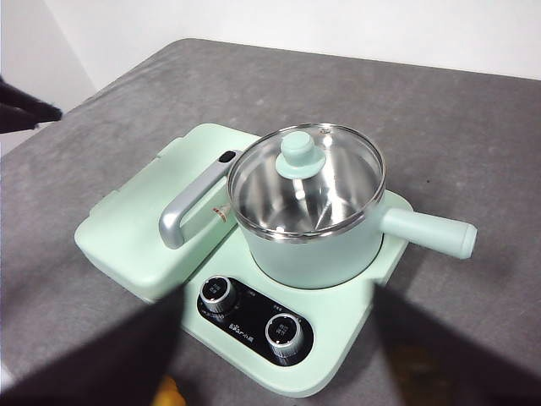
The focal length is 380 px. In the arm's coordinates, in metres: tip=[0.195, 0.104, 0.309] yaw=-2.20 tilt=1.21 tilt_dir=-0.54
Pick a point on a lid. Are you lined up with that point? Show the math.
Lid: pixel (305, 183)
Where the gripper would land if lowered vertically: below the image
Gap right in the image ~ -0.002 m
Gap up in the image ~ 0.205 m
Image right, in the arm's axes = (cos(yaw), sin(yaw)) = (cos(-2.20), sin(-2.20)) = (-0.589, -0.808)
Image up, in the arm's axes = (-sin(yaw), cos(yaw)) = (0.808, -0.589)
Move = gap right * image right + gap up * image up = -0.002 * (-0.589, -0.808) + 0.205 * (0.808, -0.589) = (0.167, -0.119) m
New position = tip + move = (0.195, 0.104) + (0.167, -0.119) = (0.362, -0.015) m
Length of the move = sqrt(0.167**2 + (-0.119)**2) = 0.205 m
Lined up (within 0.02 m)? 0.205 >= 0.02, so no
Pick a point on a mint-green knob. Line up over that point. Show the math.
Mint-green knob: pixel (301, 160)
Where the gripper would land if lowered vertically: below the image
Gap right in the image ~ -0.003 m
Gap up in the image ~ 0.216 m
Image right, in the arm's axes = (cos(yaw), sin(yaw)) = (cos(-2.20), sin(-2.20)) = (-0.589, -0.808)
Image up, in the arm's axes = (-sin(yaw), cos(yaw)) = (0.808, -0.589)
Move = gap right * image right + gap up * image up = -0.003 * (-0.589, -0.808) + 0.216 * (0.808, -0.589) = (0.176, -0.125) m
New position = tip + move = (0.195, 0.104) + (0.176, -0.125) = (0.371, -0.021) m
Length of the move = sqrt(0.176**2 + (-0.125)**2) = 0.216 m
Lined up already (within 0.02 m)? 0.216 >= 0.02, so no
